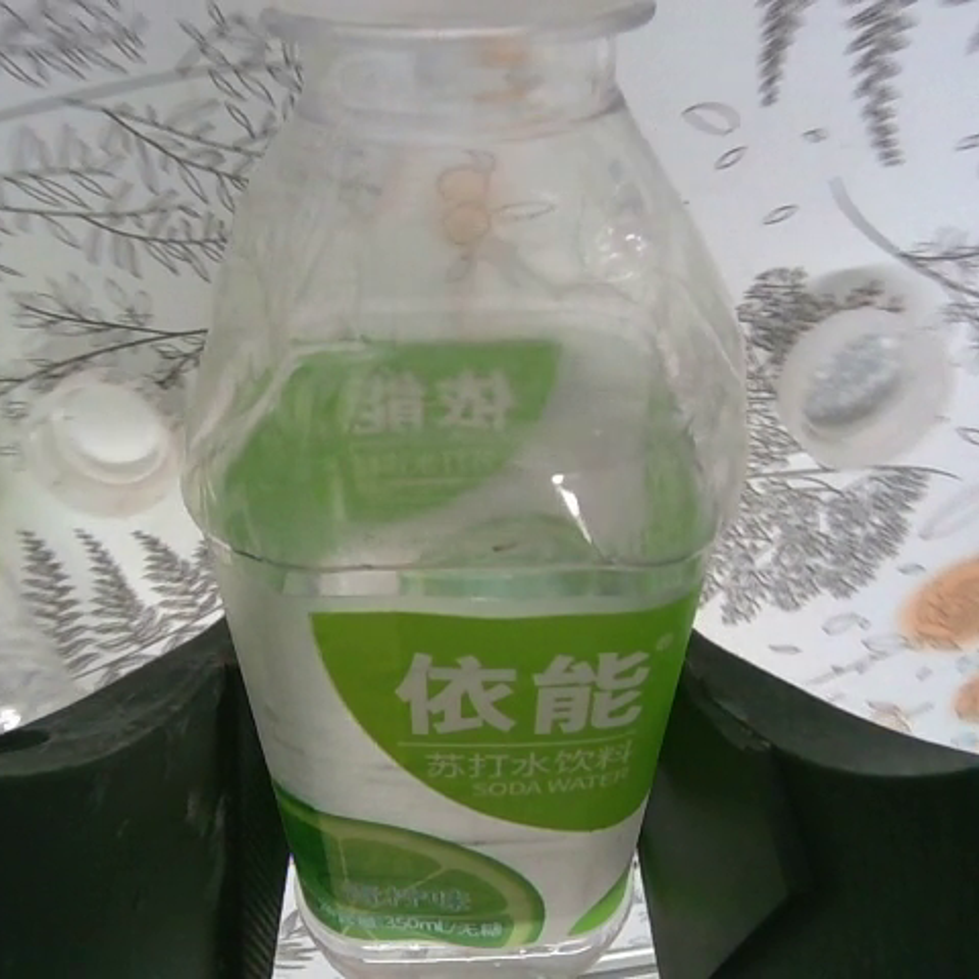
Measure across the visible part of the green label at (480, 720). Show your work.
True span ≈ 3.6 cm
Edge pixels: (361, 727), (668, 711)
Span in pixels = sqrt((668 - 361)^2 + (727 - 711)^2) = 307 px
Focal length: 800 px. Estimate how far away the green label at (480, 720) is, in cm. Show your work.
Depth = focal length * true span / span in pixels = 800 * 3.6 / 307 = 9.4 cm
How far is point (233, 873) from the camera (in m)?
0.096
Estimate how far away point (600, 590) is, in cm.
7.9
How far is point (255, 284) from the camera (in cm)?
15.5
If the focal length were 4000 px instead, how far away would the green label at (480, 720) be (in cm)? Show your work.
Depth = focal length * true span / span in pixels = 4000 * 3.6 / 307 = 46.9 cm
